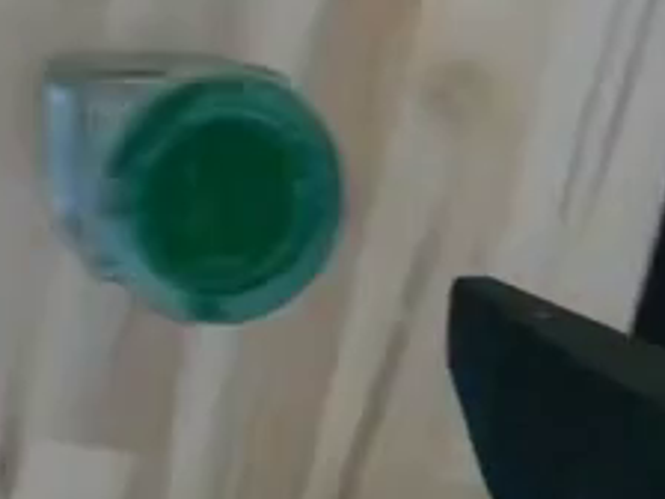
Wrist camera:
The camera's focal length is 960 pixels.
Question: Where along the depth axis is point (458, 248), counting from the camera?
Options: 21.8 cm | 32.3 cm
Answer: 32.3 cm

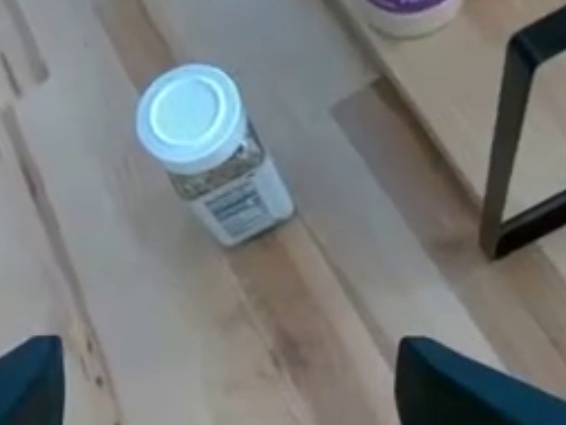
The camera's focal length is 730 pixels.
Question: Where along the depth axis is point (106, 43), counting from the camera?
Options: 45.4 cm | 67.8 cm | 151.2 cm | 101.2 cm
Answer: 45.4 cm

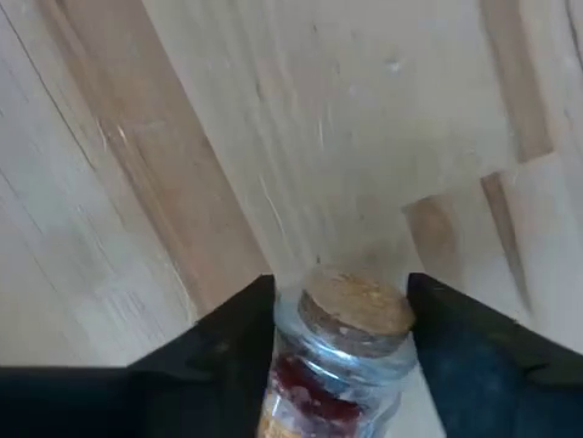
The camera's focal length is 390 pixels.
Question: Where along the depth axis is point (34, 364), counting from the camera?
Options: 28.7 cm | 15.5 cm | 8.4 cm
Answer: 15.5 cm

